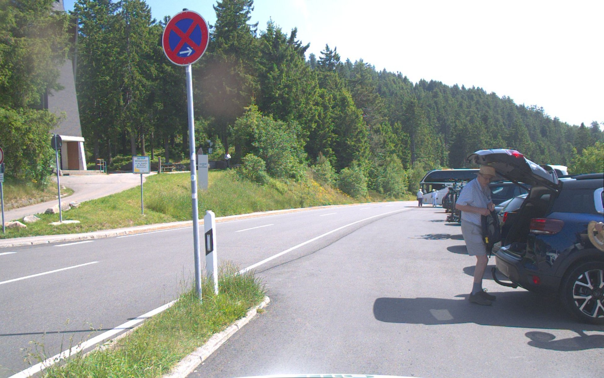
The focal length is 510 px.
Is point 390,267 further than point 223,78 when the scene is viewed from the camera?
No

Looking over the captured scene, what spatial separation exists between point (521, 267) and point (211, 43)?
4.47 metres

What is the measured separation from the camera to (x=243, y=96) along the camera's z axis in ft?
181

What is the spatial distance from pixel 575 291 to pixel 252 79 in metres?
52.8

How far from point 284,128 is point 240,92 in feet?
47.0

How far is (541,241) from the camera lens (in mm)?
5897

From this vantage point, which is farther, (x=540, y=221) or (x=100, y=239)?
(x=100, y=239)

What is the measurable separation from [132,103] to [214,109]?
9.37m

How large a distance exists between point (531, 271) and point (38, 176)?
28785mm

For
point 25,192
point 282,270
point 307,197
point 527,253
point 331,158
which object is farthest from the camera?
point 331,158

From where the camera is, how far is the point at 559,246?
581 centimetres

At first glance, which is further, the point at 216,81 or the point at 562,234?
the point at 216,81

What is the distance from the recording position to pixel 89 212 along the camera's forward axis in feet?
72.3

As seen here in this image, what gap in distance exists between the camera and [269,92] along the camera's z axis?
2177 inches

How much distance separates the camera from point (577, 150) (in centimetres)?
3491

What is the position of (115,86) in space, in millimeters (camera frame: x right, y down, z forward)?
(-22262, -10992, 59118)

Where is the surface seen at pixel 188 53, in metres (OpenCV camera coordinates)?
(-1.34, -1.43, 5.74)

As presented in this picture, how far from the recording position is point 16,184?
26.1 m

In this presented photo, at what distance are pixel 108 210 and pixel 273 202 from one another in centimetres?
1930

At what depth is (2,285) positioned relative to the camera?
7.96 meters

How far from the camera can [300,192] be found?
2020 inches

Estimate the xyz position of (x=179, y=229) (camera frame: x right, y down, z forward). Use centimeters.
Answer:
(-511, 167, 2031)

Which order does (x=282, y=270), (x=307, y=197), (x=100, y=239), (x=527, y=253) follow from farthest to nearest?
(x=307, y=197) → (x=100, y=239) → (x=282, y=270) → (x=527, y=253)
